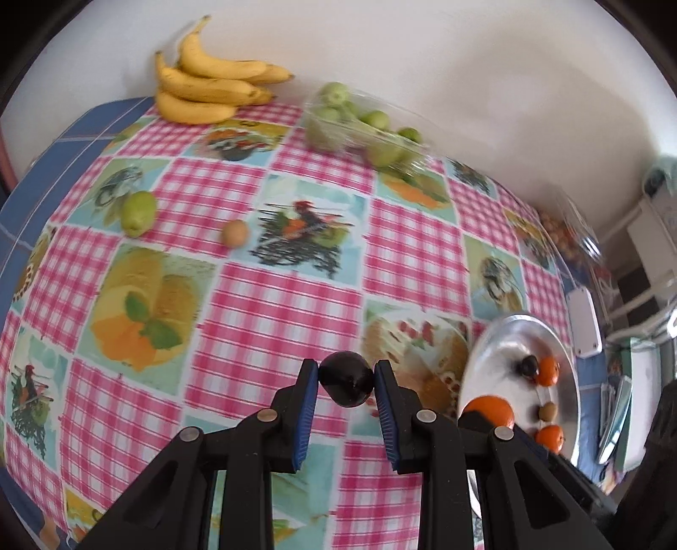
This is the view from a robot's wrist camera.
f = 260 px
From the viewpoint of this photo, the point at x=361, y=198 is 27.2 centimetres away.
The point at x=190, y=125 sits 26.8 centimetres from the camera.
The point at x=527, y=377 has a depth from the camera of 22.8 centimetres.
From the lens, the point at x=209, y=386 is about 16.0 centimetres away.
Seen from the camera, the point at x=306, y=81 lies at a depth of 30.2 centimetres.
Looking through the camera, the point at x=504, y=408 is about 12.5 centimetres away.
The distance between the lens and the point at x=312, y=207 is 24.9 centimetres.
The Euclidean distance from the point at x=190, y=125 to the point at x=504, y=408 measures 47.4 centimetres.
